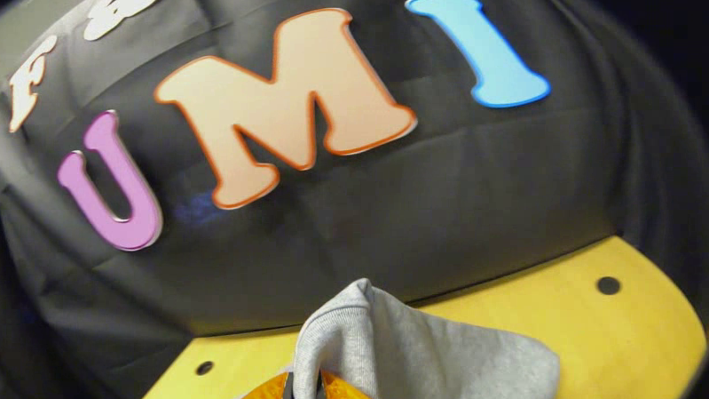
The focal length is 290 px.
Prompt: The point at (200,75) — depth?
A. 212 mm
B. 429 mm
C. 867 mm
Response: B. 429 mm

Prompt: How far from the point at (200,75) is the point at (277,227)?
A. 619 mm
B. 363 mm
Response: B. 363 mm

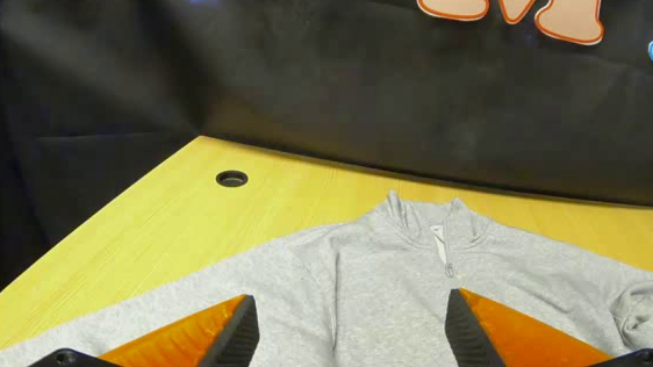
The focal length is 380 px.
Prompt: The grey zip-neck sweatshirt at pixel (380,342) — depth?
A. 336 mm
B. 157 mm
Response: A. 336 mm

Prompt: How far from the yellow wooden table at pixel (159,225) is the grey zip-neck sweatshirt at pixel (380,342)?
A. 164 mm
B. 313 mm
Response: B. 313 mm

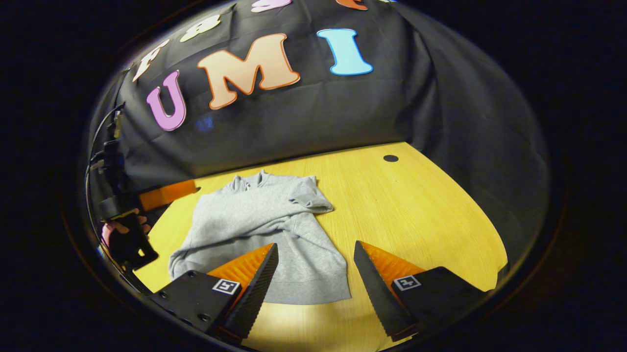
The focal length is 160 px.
Prompt: The black cloth wall at pixel (303,117) — depth?
A. 166 mm
B. 302 mm
C. 548 mm
Response: C. 548 mm

Prompt: How far from the black cloth wall at pixel (303,117) is the garment at pixel (254,220)?
A. 442 mm
B. 266 mm
Response: A. 442 mm

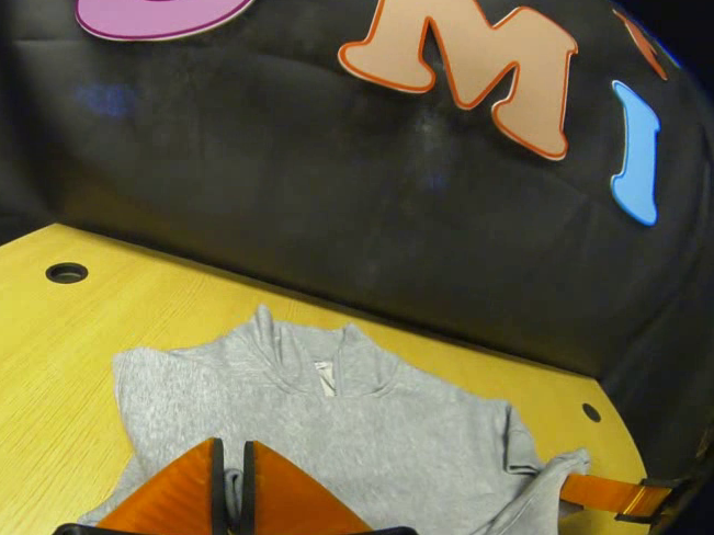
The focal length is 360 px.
Prompt: The point at (423,65) — depth?
A. 169 mm
B. 342 mm
C. 694 mm
Response: B. 342 mm

Prompt: How far from the point at (352,112) is the point at (20,75)?
A. 485 mm
B. 249 mm
Response: A. 485 mm

